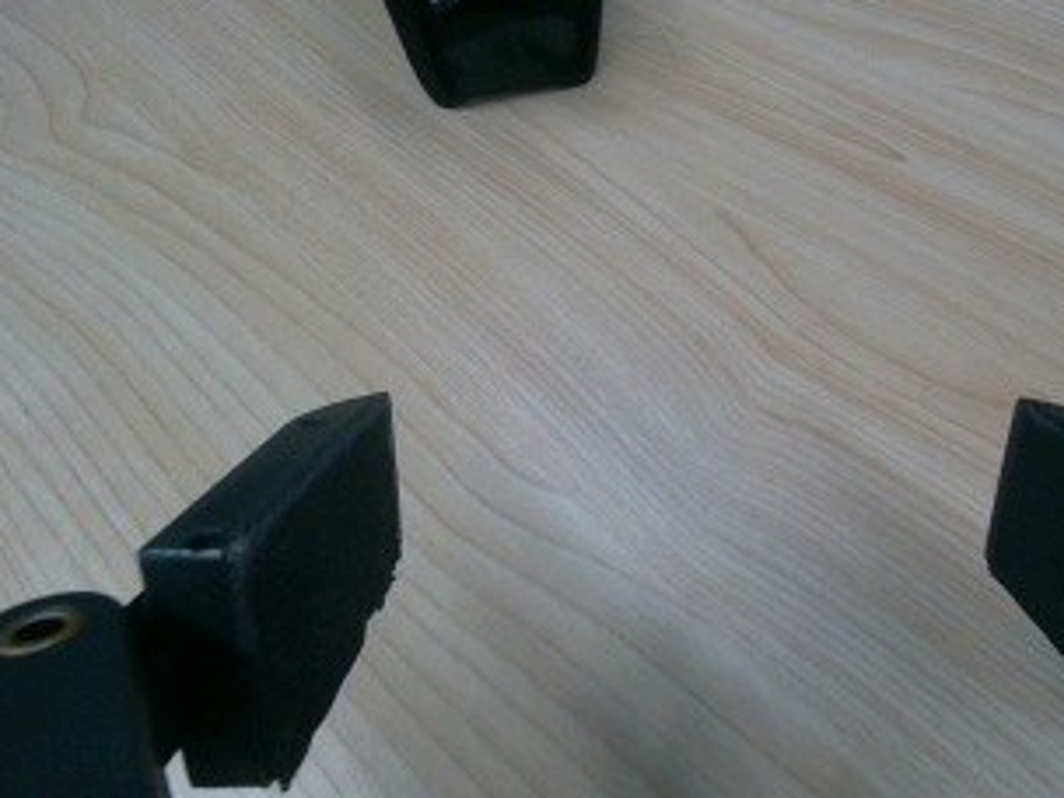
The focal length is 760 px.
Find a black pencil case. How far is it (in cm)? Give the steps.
Pixel: (495, 40)
Opposite edges: (404, 47), (596, 47)
Span in pixels = 596 - 404 = 192 px
Real span: about 6.1 cm
Depth = focal length * real span / span in pixels = 760 * 6.1 / 192 = 24.1 cm
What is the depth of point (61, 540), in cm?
16.1
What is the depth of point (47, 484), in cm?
16.9
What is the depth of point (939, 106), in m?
0.249
